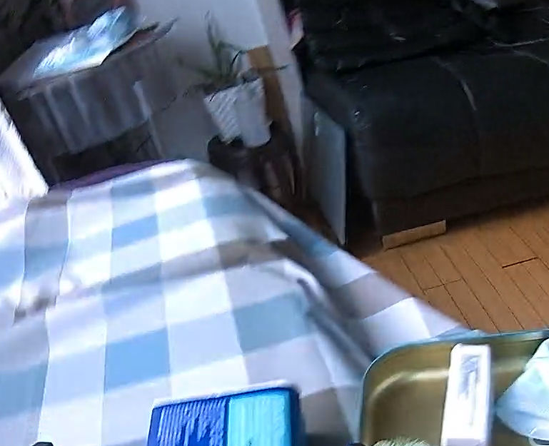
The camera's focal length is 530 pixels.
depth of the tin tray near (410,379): 37 cm.
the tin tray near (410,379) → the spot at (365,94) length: 75 cm.
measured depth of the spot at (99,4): 110 cm.
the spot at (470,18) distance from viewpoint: 122 cm.
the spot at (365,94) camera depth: 102 cm.
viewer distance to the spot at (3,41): 101 cm.
